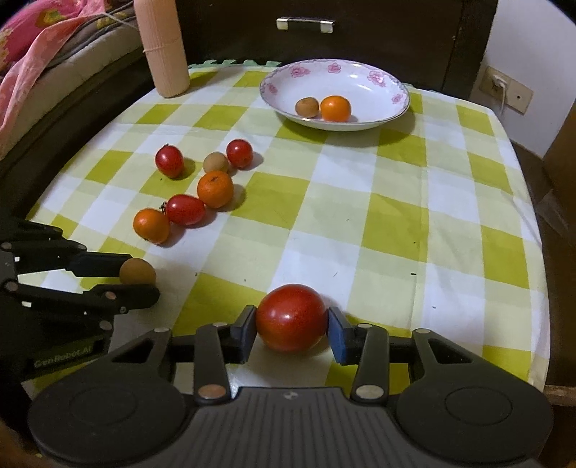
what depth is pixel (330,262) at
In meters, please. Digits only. 0.200
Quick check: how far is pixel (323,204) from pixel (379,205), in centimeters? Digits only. 5.0
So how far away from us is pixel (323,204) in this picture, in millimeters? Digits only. 227
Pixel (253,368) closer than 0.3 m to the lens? yep
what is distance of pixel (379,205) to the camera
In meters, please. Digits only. 0.223
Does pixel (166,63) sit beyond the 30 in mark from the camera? nope
